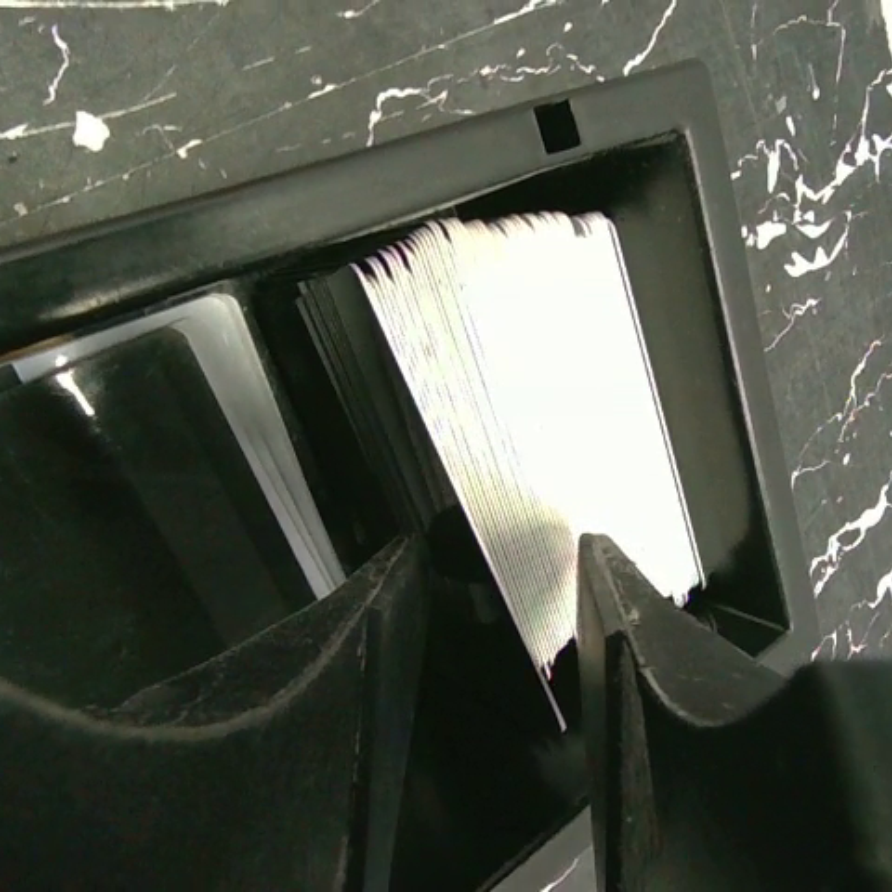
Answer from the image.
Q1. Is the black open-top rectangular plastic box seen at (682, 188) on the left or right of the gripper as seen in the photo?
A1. Confirmed: right.

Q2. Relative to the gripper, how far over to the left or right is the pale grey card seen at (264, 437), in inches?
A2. About 1.9 inches to the left.

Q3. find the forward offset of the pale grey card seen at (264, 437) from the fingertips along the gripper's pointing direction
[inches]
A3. 1.0 inches more.

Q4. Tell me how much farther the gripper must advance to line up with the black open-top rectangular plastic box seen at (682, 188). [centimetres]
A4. About 7.5 centimetres.

